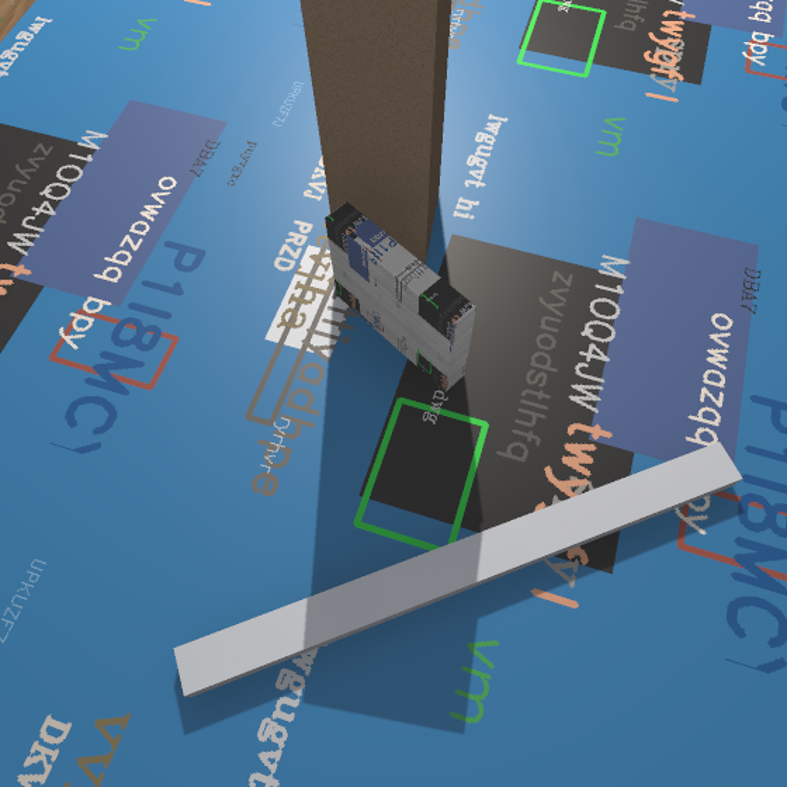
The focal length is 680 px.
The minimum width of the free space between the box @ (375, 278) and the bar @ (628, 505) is 84mm.
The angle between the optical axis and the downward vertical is 26°.
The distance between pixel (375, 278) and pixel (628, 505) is 175mm.
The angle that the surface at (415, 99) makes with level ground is 90°.
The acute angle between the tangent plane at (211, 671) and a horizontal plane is 0°.
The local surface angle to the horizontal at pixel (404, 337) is 90°.
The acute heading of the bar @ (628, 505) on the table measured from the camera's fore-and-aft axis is 71°.
